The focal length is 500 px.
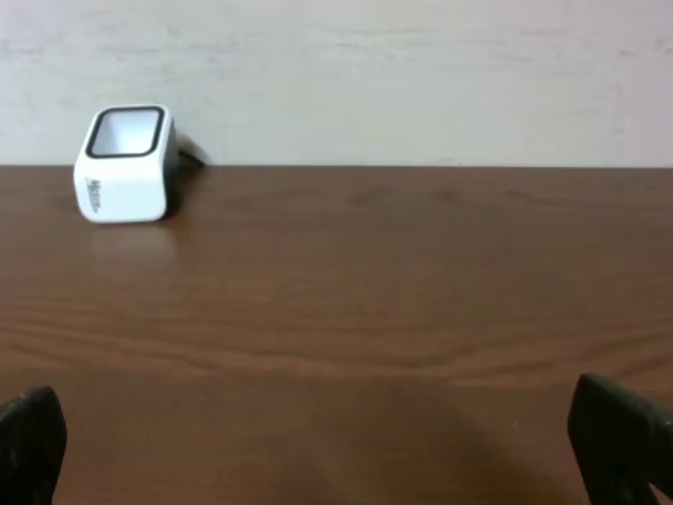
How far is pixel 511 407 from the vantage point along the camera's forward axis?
0.30 meters

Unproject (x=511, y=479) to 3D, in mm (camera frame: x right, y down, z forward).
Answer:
(91, 119, 265)

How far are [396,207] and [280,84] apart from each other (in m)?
0.20

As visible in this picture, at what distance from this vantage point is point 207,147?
1.997 ft

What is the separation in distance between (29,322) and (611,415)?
1.310 feet

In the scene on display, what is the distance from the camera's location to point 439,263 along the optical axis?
0.44m

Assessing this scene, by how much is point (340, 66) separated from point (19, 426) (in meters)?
0.53

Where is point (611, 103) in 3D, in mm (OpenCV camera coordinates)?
(306, -167, 568)

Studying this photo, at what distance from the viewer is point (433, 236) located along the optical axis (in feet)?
1.56

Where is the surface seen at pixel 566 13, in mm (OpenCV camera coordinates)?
(235, -245, 516)

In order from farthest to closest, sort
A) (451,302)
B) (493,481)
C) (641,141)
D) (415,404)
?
(641,141) → (451,302) → (415,404) → (493,481)

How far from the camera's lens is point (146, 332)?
0.36 metres

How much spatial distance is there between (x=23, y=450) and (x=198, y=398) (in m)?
0.24

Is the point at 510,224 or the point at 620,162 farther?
the point at 620,162

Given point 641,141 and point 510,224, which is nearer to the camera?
point 510,224

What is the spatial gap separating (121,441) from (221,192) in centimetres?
33.3

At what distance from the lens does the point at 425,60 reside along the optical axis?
1.787 ft

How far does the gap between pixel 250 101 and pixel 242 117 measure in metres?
0.02

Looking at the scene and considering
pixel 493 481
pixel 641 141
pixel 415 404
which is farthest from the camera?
pixel 641 141

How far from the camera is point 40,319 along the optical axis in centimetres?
37.1

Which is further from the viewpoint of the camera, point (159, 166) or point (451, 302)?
point (159, 166)

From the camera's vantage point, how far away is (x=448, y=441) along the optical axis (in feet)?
0.93

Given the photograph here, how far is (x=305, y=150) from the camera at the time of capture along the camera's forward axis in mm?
609
